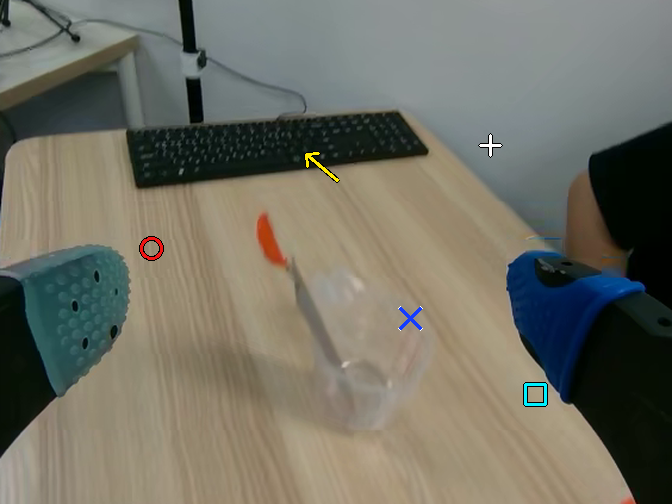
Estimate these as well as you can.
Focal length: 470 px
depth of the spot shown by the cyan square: 41.7 cm
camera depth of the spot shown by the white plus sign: 80.0 cm
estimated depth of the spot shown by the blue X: 36.9 cm
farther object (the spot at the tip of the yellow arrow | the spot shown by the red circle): the spot at the tip of the yellow arrow
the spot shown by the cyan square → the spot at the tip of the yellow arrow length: 41.9 cm
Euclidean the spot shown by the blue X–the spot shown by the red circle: 29.4 cm
